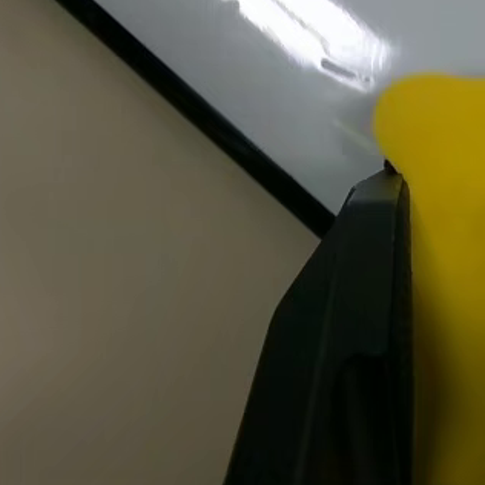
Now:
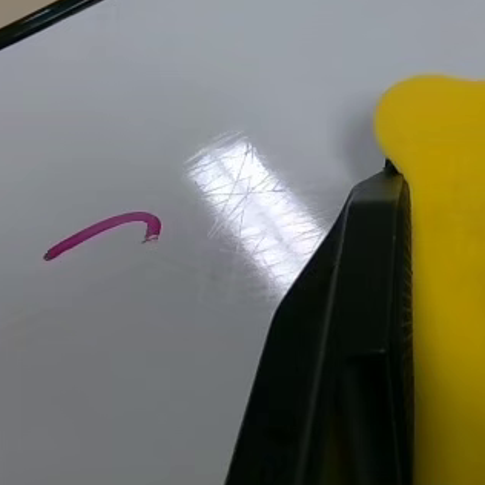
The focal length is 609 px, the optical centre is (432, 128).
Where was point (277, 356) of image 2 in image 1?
on the gripper
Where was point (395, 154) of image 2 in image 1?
moved
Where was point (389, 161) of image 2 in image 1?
on the gripper
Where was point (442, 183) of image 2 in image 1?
moved
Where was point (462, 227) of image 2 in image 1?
moved
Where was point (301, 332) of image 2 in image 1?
on the gripper
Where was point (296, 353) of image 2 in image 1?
on the gripper
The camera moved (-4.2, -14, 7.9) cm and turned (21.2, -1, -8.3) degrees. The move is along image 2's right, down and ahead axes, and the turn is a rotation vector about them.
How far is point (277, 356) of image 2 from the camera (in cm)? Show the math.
Same point in image 1: it moves with the camera, so can't triangulate
Depth by eye: about 6.2 cm
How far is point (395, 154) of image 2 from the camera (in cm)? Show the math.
Same point in image 1: it moved, so can't triangulate
Depth by eye: about 9.9 cm
